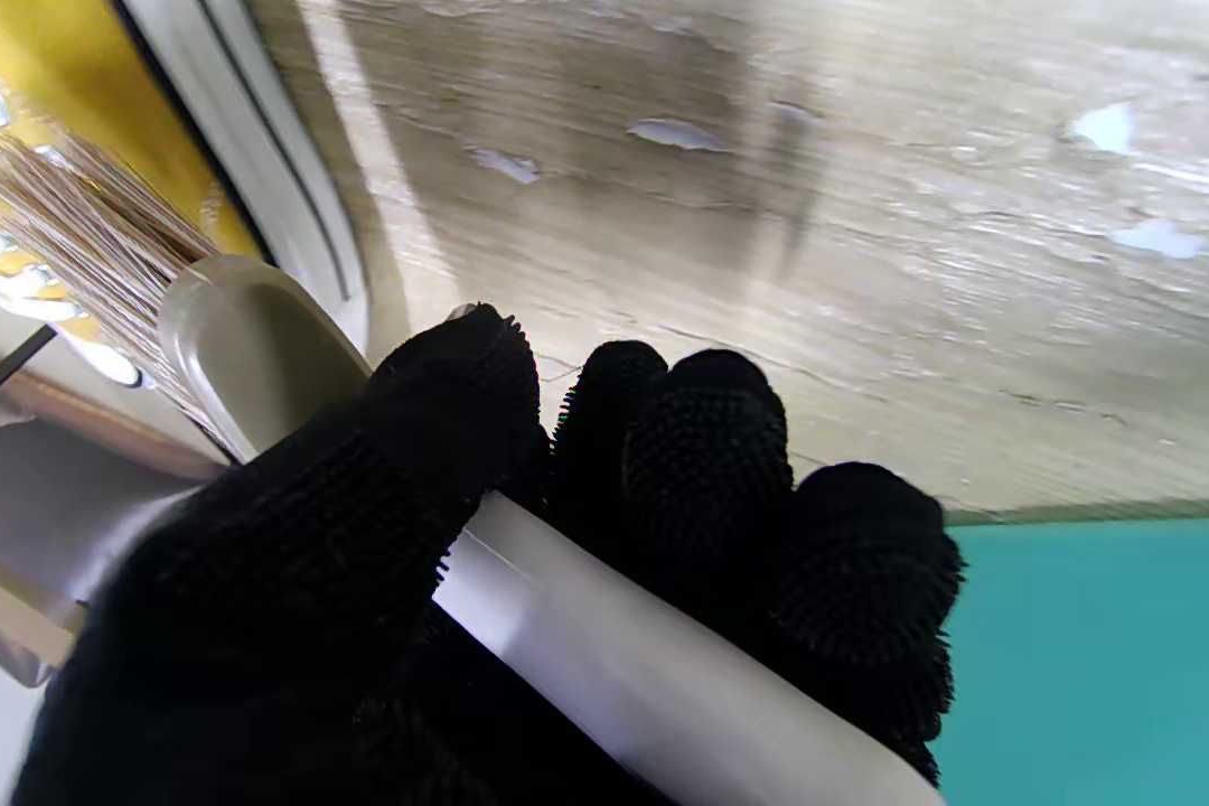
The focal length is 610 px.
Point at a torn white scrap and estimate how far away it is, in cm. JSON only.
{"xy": [662, 130], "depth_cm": 12.7}
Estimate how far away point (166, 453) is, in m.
0.56
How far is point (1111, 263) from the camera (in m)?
0.11
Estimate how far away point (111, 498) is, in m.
0.52
